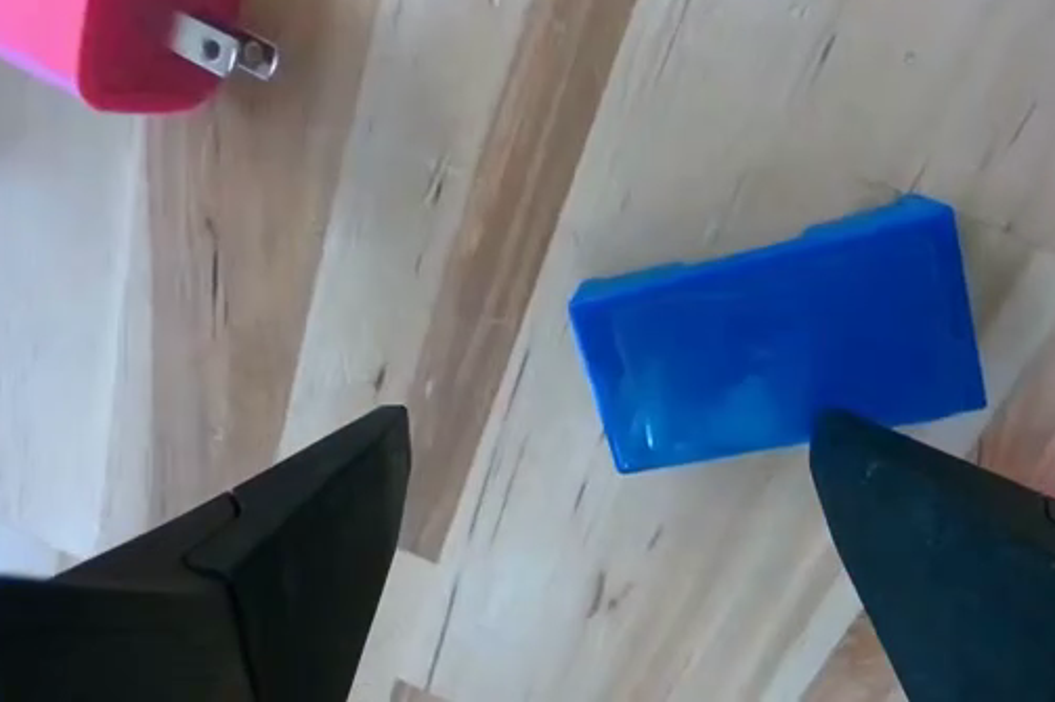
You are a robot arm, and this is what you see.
Query: Before I do anything, I need to know how wide the small blue block is. Round it.
Result: 3 cm.
Query: Estimate the distance between the camera and the small blue block. Round it.
Result: 11 cm.
Query: how long the small blue block is? Round it.
Result: 6 cm.
